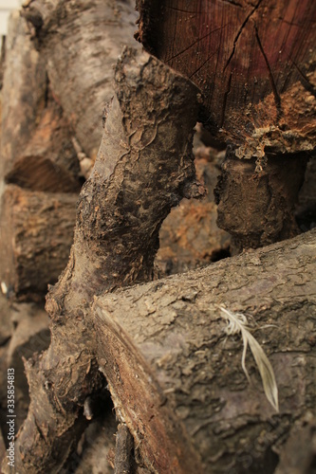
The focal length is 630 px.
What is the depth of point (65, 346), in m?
0.548
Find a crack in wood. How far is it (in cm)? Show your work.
Position in the image: (270, 77)
Edge pixels: (254, 25), (280, 118)
Size in the image = √((280 - 254)² + (118 - 25)²) = 97 px
Actual size ≈ 7.0 cm
Distance from the camera = focal length × actual size / size in the image = 630 × 7.0 / 97 = 45.5 cm
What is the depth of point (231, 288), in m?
0.459
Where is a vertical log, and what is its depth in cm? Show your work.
Position in the image: (259, 199)
Edge pixels: (233, 251), (282, 155)
Size in the image = √((282 - 233)² + (251 - 155)²) = 108 px
Actual size ≈ 9.1 cm
Distance from the camera = focal length × actual size / size in the image = 630 × 9.1 / 108 = 53.1 cm
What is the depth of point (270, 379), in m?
0.409
